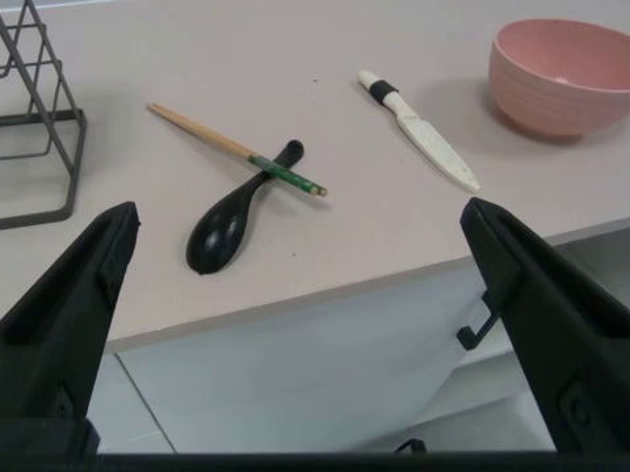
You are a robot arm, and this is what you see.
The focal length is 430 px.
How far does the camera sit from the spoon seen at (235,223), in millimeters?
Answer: around 307 millimeters
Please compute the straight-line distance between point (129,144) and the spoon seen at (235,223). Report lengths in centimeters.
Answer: around 17.3 centimeters
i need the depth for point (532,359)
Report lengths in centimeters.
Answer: around 10.1 centimeters
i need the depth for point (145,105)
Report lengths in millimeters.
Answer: around 450 millimeters
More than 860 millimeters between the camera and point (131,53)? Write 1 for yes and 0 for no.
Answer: 0
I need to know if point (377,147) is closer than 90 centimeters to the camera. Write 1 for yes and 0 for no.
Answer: 1
